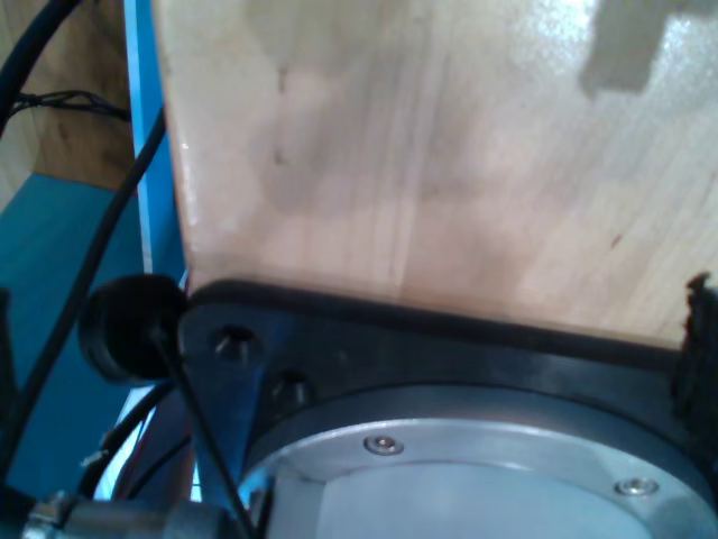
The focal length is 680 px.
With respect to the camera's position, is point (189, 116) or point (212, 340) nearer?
point (189, 116)

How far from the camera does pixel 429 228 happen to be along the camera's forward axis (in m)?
0.12

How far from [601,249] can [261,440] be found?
83 mm

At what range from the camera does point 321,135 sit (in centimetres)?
11.3

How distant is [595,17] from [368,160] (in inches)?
1.58

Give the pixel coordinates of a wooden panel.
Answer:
(449, 146)

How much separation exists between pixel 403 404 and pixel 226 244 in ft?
0.15

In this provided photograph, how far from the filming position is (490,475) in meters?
0.14

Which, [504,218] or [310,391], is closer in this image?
[504,218]

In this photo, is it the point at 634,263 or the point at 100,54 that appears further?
the point at 100,54

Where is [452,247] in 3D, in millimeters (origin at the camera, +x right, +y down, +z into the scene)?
(18, -5, 126)

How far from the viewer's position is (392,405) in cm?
13.7

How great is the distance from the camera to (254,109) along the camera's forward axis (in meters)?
0.11

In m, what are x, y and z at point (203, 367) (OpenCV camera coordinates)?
(-0.034, 0.021, 0.154)

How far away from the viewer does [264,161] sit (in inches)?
4.64

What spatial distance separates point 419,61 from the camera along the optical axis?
0.333ft

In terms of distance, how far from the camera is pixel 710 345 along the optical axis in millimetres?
122

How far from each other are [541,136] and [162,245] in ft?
3.19

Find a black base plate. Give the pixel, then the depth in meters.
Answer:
(449,348), 0.139 meters
